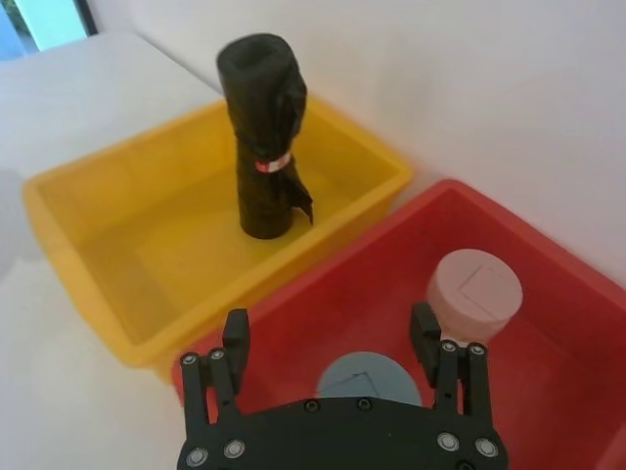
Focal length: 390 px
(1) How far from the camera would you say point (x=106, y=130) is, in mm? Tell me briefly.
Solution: Looks like 427 mm.
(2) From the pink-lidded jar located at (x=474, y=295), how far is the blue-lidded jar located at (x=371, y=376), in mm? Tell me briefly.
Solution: Best guess: 79 mm.
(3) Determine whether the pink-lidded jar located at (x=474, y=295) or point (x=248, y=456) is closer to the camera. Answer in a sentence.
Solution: I'd say point (x=248, y=456).
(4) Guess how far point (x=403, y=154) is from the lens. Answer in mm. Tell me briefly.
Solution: 326 mm from the camera.
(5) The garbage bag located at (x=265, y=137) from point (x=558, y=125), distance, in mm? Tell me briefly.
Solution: Roughly 178 mm.
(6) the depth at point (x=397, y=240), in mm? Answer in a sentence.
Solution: Its depth is about 277 mm.
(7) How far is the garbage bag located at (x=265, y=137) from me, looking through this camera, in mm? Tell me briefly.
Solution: 244 mm, roughly.
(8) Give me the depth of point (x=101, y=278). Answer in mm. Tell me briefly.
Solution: 303 mm from the camera.
